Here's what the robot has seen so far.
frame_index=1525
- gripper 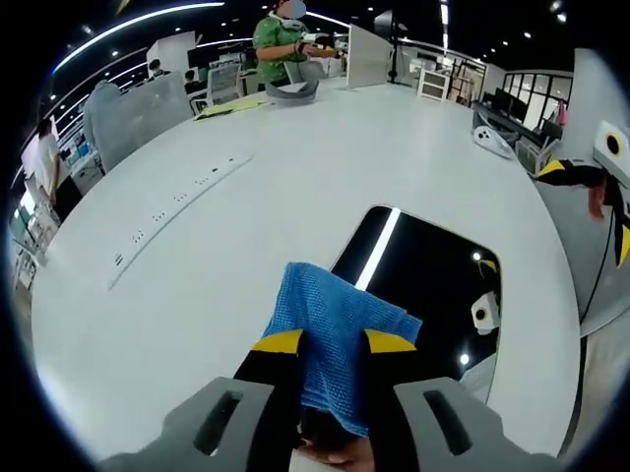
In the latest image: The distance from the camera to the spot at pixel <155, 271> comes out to 0.162m.
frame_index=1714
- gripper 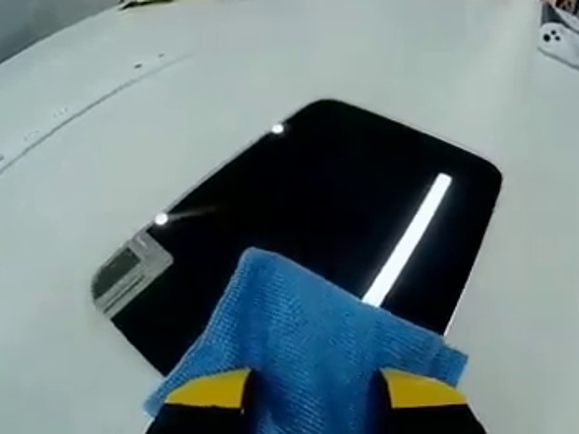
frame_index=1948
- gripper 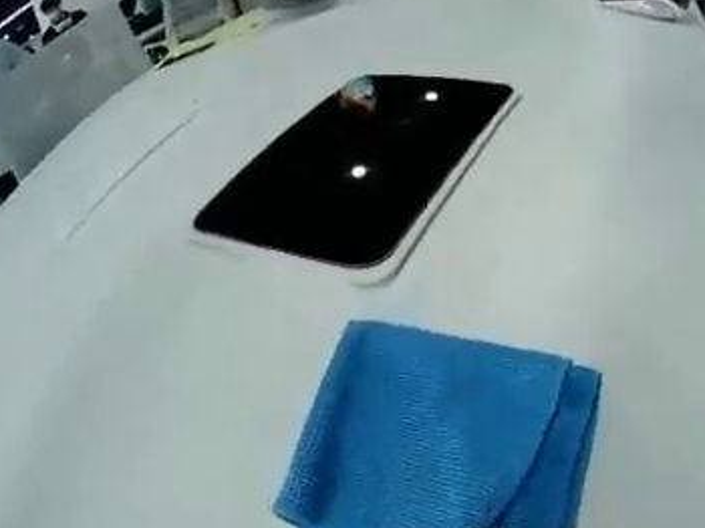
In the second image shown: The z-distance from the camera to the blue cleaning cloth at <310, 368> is 0.117m.
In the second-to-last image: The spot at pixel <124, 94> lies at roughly 0.324m from the camera.
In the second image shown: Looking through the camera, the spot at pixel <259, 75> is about 0.331m away.
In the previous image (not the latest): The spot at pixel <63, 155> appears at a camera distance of 0.258m.
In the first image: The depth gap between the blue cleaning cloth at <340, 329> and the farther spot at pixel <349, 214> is 0.099m.
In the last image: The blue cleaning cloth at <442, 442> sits 0.137m from the camera.
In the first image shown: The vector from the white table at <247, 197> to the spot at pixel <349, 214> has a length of 0.124m.
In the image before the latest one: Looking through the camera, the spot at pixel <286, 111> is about 0.279m away.
